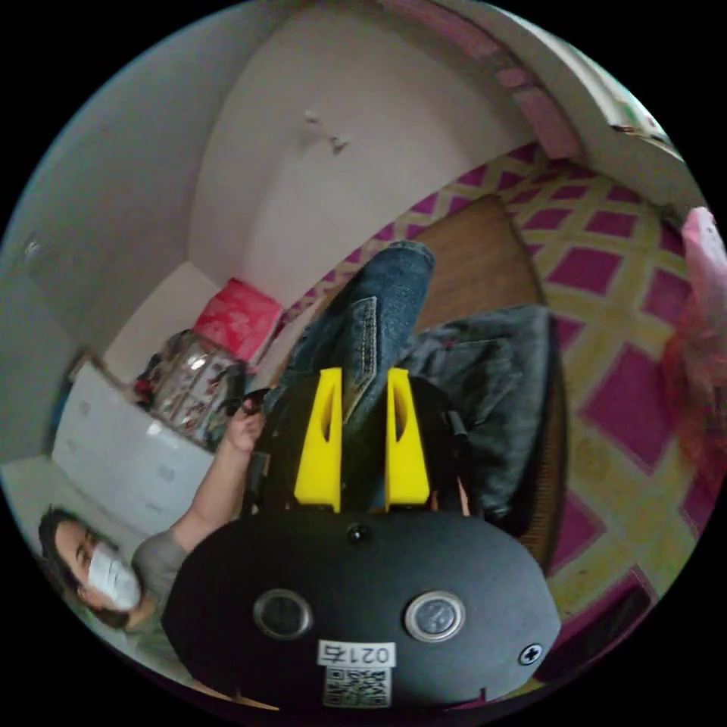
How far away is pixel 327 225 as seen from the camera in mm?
1576

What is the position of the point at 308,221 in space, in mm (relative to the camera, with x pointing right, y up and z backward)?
(-496, 1276, -1578)

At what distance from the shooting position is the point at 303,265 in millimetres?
2037

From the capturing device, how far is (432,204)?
1.221m

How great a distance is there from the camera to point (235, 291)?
246.0cm

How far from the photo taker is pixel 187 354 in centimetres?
229.2

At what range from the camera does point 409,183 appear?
1.131 m

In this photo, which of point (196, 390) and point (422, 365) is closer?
point (422, 365)

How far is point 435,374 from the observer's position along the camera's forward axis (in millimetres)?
317

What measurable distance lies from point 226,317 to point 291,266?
44.20 inches

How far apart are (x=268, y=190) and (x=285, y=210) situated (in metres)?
0.239

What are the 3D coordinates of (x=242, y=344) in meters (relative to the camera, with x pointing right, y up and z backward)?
(-1.568, 0.314, -2.491)

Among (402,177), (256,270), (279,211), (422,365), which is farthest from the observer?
(256,270)

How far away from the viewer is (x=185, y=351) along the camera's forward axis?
7.474ft

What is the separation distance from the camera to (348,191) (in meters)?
1.283

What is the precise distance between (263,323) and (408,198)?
2.238 metres

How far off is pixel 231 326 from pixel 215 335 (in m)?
0.236

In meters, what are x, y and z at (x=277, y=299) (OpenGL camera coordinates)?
(-1.166, 0.922, -2.635)

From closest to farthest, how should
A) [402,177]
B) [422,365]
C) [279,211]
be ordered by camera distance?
[422,365], [402,177], [279,211]

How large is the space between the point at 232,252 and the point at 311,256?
1.084 metres

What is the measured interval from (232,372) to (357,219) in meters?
2.443

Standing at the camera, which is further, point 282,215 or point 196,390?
point 196,390

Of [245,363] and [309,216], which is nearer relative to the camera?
[309,216]
